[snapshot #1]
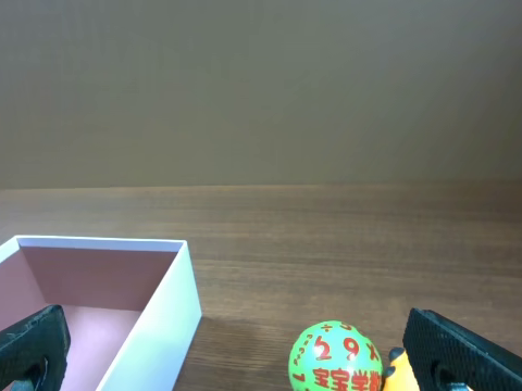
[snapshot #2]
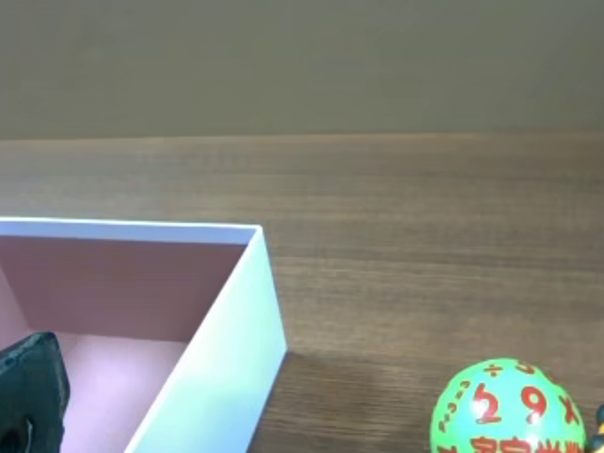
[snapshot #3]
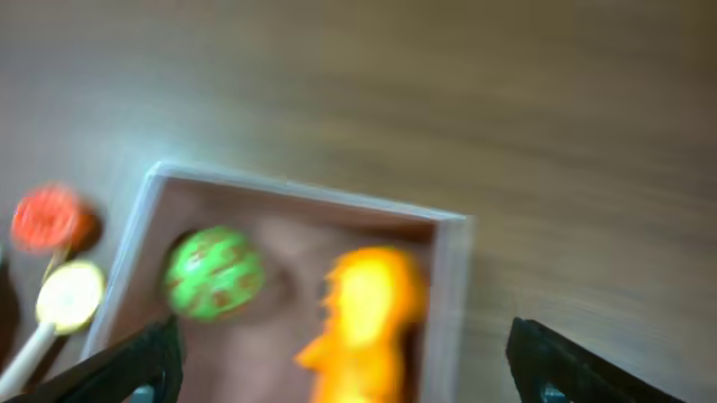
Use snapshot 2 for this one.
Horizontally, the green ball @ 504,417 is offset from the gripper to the right.
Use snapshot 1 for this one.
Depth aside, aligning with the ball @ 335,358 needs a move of 0.057 m to the right and 0.120 m down.
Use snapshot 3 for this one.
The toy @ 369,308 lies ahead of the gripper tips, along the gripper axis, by 0.108 m.
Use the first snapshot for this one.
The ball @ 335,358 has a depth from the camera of 0.227 m.
